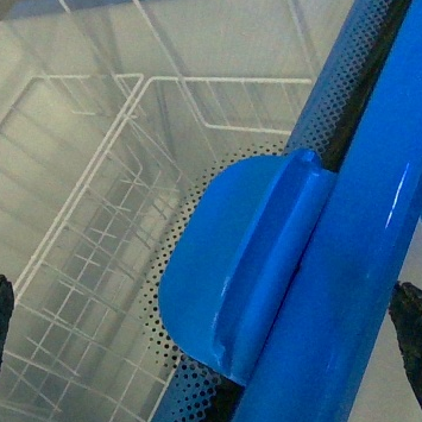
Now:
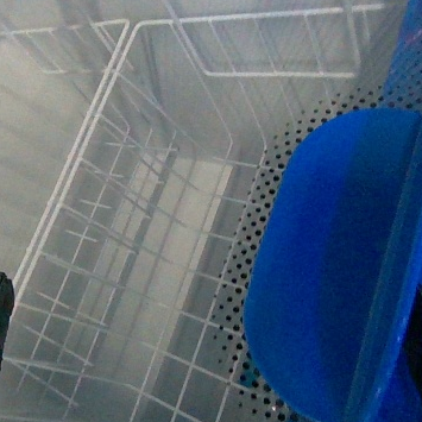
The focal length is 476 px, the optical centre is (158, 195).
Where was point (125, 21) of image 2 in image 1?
[140, 76]
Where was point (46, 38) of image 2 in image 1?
[76, 84]
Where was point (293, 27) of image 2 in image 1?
[274, 92]
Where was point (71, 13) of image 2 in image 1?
[98, 65]
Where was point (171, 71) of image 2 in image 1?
[178, 121]
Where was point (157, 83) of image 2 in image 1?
[166, 130]
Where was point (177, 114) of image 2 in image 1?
[184, 159]
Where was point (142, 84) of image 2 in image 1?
[153, 130]
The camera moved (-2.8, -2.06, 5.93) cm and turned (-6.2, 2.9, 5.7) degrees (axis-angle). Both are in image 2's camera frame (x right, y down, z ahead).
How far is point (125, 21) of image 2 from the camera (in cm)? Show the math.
In image 1: (140, 76)
Lens distortion: small
With the camera's turn undone = (140, 76) rotated by (6.2, -2.9, -5.7) degrees = (100, 23)
Disparity in x = 100 - 125 = -25 px
Pixels from centre = 100 - 158 = -58 px
Depth = (focal length × move right - pixels from centre × move ahead) / disparity = (476 × (-2.8) - (-58) × 5.93) / (-25) = (-1332.8 - (-343.94)) / (-25) = -988.86 / (-25) = 39.6 cm
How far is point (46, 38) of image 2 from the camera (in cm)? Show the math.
In image 1: (76, 84)
Lens distortion: small
With the camera's turn undone = (76, 84) rotated by (6.2, -2.9, -5.7) degrees = (34, 37)
Disparity in x = 34 - 46 = -12 px
Pixels from centre = 34 - 158 = -124 px
Depth = (focal length × move right - pixels from centre × move ahead) / disparity = (476 × (-2.8) - (-124) × 5.93) / (-12) = (-1332.8 - (-735.32)) / (-12) = -597.48 / (-12) = 49.8 cm
